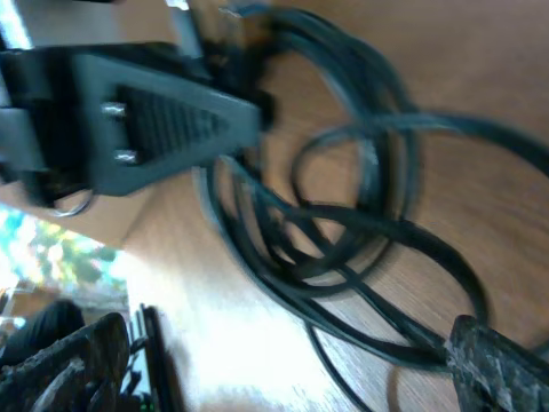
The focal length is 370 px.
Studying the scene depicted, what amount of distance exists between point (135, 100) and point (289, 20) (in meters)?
0.072

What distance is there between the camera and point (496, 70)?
27.6 centimetres

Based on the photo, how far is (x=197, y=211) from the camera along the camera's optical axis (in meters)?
0.611

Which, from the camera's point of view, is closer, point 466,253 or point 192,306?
point 466,253

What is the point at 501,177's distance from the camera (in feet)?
0.775

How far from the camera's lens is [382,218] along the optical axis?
14.5 centimetres

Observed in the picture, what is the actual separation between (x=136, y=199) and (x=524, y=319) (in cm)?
82.4

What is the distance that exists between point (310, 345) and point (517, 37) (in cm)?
29.0

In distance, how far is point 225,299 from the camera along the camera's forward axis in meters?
0.429

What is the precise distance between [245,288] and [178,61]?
290 mm

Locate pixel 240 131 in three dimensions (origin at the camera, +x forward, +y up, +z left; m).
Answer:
(0.153, 0.031, 0.014)

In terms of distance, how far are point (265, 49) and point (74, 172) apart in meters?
0.105

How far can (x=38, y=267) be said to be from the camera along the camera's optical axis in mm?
2356

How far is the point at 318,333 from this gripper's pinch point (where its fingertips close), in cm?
21.6

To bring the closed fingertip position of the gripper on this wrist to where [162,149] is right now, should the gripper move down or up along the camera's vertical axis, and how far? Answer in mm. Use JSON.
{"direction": "up", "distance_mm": 59}

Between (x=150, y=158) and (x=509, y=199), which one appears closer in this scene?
(x=150, y=158)

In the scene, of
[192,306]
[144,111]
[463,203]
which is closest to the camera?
[144,111]

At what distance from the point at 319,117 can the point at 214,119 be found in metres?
0.311

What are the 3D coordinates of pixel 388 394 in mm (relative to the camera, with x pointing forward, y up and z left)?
(232, -119, -72)

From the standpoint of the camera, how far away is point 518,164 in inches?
9.09

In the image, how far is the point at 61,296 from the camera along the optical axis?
243.9cm

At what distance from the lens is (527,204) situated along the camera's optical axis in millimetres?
216

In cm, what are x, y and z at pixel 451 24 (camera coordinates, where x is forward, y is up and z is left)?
(33.8, 17.0, -16.5)

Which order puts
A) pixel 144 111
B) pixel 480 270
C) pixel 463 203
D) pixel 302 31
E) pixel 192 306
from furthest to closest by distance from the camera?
pixel 192 306
pixel 463 203
pixel 480 270
pixel 144 111
pixel 302 31

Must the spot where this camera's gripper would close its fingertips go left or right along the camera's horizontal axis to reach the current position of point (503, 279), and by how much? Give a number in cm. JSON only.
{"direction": "right", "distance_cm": 12.9}

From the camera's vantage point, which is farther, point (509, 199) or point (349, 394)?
point (349, 394)

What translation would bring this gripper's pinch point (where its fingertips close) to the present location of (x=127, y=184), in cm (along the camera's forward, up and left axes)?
(7.9, 4.4, 7.1)
